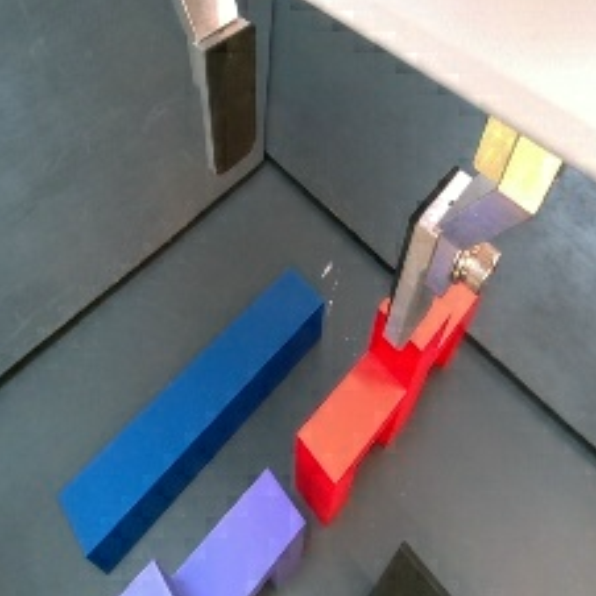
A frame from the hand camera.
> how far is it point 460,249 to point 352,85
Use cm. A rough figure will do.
Roughly 26 centimeters.
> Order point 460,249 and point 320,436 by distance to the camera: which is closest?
Point 460,249.
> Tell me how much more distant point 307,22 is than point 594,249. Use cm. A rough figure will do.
Roughly 10 centimeters.
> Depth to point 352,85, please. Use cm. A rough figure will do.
Roughly 34 centimeters.
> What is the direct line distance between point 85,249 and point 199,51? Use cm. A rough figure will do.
Roughly 26 centimeters.
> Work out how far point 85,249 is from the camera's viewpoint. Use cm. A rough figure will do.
Roughly 34 centimeters.
